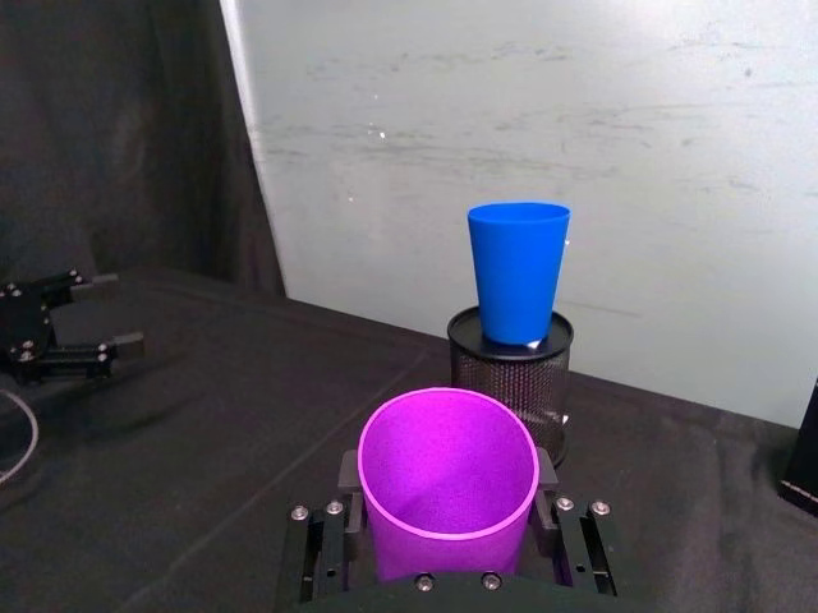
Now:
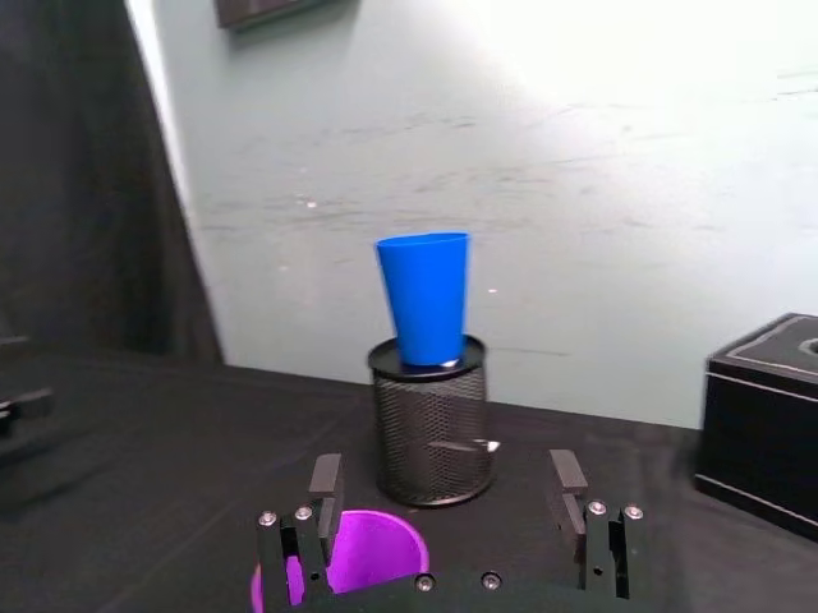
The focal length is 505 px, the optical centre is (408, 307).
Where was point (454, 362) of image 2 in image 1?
[539, 342]
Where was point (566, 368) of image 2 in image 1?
[636, 329]
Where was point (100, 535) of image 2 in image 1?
[189, 470]
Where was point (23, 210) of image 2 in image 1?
[102, 129]
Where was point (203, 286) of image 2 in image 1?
[270, 211]
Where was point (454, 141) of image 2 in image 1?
[544, 75]
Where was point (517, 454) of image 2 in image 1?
[589, 429]
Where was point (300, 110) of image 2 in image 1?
[378, 30]
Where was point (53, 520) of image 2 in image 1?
[147, 448]
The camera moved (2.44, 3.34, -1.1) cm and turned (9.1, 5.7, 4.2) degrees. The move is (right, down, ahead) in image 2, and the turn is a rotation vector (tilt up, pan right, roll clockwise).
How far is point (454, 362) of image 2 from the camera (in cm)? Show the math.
Match in image 1: (539, 342)
Lens distortion: small
Without the rotation = (539, 342) rotated by (-9.1, -5.7, -4.2) degrees = (494, 415)
Parallax in y = 415 − 362 = 53 px
Pixels from centre = 415 − 307 = 108 px
Depth = (focal length × move down − pixels from centre × move ahead) / parallax = (505 × 3.34 − 108 × (-1.1)) / 53 = (1686.7 − (-118.8)) / 53 = 1805.5 / 53 = 34.1 cm
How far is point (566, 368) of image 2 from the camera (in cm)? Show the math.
Match in image 1: (636, 329)
Lens distortion: small
Without the rotation = (636, 329) rotated by (-9.1, -5.7, -4.2) degrees = (585, 393)
Parallax in y = 393 − 368 = 25 px
Pixels from centre = 393 − 307 = 86 px
Depth = (focal length × move down − pixels from centre × move ahead) / parallax = (505 × 3.34 − 86 × (-1.1)) / 25 = (1686.7 − (-94.6)) / 25 = 1781.3 / 25 = 71.3 cm
